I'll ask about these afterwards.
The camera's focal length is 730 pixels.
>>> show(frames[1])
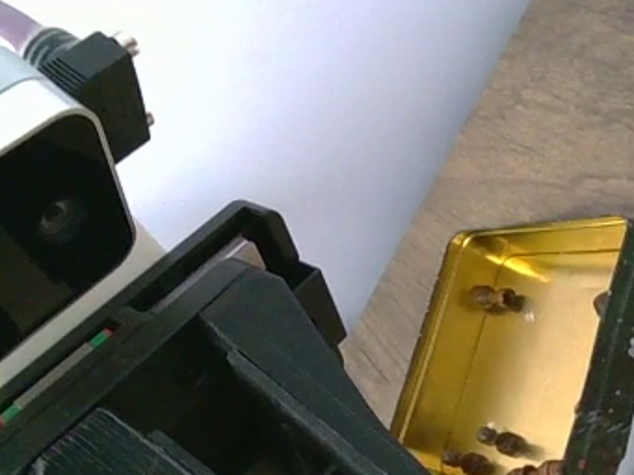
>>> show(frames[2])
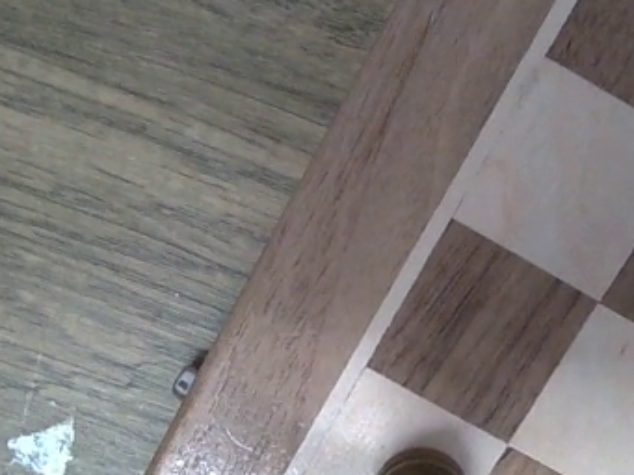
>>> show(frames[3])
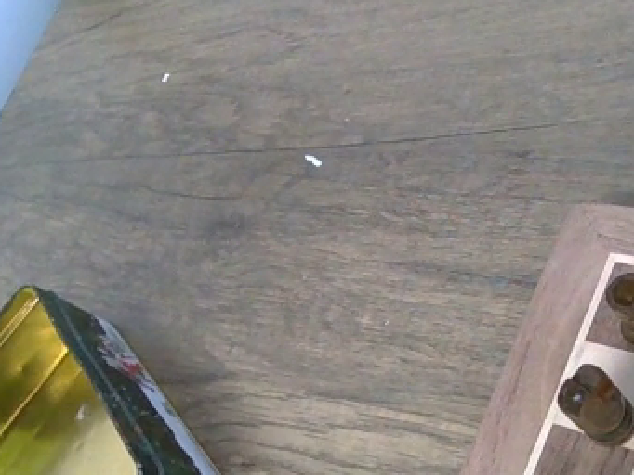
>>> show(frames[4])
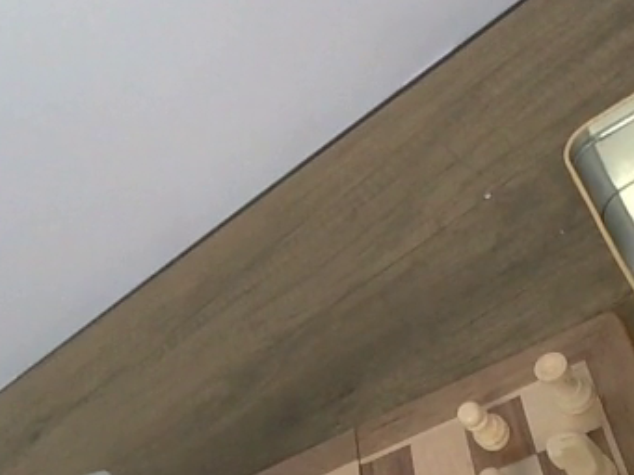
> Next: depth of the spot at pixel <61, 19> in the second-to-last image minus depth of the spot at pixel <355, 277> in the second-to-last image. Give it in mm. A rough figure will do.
346mm.
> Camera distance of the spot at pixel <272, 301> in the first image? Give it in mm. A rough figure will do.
158mm.
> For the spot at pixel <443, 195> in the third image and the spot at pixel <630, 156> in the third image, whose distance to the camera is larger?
The spot at pixel <443, 195> in the third image.
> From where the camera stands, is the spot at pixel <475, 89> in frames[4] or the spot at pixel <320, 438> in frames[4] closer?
The spot at pixel <320, 438> in frames[4].
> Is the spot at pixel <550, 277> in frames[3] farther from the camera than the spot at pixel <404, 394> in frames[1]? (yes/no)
No.
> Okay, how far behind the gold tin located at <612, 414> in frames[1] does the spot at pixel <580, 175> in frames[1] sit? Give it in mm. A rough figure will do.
151mm.
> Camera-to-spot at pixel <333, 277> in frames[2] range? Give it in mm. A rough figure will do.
128mm.
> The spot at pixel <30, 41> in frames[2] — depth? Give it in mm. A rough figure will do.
156mm.
